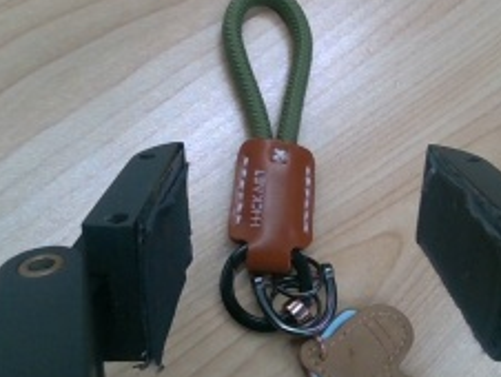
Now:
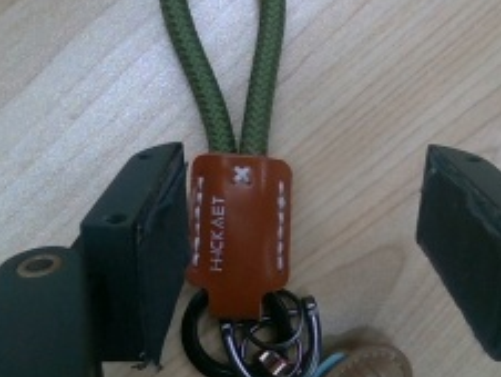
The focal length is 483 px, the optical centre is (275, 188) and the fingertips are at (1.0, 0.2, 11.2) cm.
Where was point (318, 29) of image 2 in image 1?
[334, 71]
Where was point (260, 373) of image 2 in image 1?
[287, 320]
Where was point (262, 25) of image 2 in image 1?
[295, 61]
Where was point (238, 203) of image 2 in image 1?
[276, 176]
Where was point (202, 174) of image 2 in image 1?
[248, 154]
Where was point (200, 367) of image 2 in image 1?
[235, 314]
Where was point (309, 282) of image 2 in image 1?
[325, 255]
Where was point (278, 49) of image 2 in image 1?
[306, 77]
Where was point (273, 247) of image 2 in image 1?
[301, 214]
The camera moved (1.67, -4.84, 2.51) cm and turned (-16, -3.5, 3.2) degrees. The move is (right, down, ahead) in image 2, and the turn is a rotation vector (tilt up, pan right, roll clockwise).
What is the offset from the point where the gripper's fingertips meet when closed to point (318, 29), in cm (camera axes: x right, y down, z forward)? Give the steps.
Match in image 1: (334, 71)
Lens distortion: small
Corrected for the turn = (334, 71) rotated by (16, 3.5, -3.2) degrees = (362, -93)
Shift in y = -93 - 29 = -122 px
Pixels from centre = -93 - 188 = -281 px
Depth = (focal length * move down - pixels from centre * move ahead) / shift = (483 * (-4.84) - (-281) * 2.51) / (-122) = (-2337.72 - (-705.31)) / (-122) = -1632.41 / (-122) = 13.4 cm
Right of the camera = (x - centre x) * depth / focal length = (318 - 275) * 13.4 / 483 = 1.2 cm
Down from the camera = (y - centre y) * depth / focal length = (29 - 188) * 13.4 / 483 = -4.4 cm
From the fingertips = (right, down, depth) - fingertips = (1.2, -4.4, 13.4) - (1.0, 0.2, 11.2) = (0.2, -4.6, 2.2) cm
Between the fingers? no
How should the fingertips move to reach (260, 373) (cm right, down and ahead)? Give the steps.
Match in image 1: (287, 320)
Lens distortion: small
Corrected for the turn = (287, 320) rotated by (16, 3.5, -3.2) degrees = (319, 181)
Shift in y = 181 - 373 = -192 px
Pixels from centre = 181 - 188 = -7 px
Depth = (focal length * move down - pixels from centre * move ahead) / shift = (483 * (-4.84) - (-7) * 2.51) / (-192) = (-2337.72 - (-17.57)) / (-192) = -2320.15 / (-192) = 12.1 cm
Right of the camera = (x - centre x) * depth / focal length = (260 - 275) * 12.1 / 483 = -0.4 cm
Down from the camera = (y - centre y) * depth / focal length = (373 - 188) * 12.1 / 483 = 4.6 cm
From the fingertips = (right, down, depth) - fingertips = (-0.4, 4.6, 12.1) - (1.0, 0.2, 11.2) = (-1.4, 4.4, 0.9) cm
Between the fingers? no
